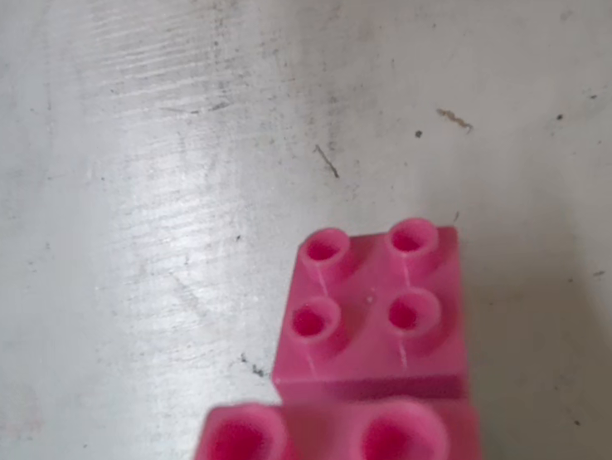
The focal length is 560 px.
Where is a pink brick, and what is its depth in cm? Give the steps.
Position in the image: (373, 319)
Edge pixels: (284, 312), (462, 308)
Size in pixels = √((462 - 284)² + (312 - 308)²) = 178 px
Real size ≈ 2.8 cm
Distance from the camera = focal length · real size / size in pixels = 560 · 2.8 / 178 = 8.8 cm
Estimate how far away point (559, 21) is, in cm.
14.7
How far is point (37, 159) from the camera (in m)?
0.174
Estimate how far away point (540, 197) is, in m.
0.144
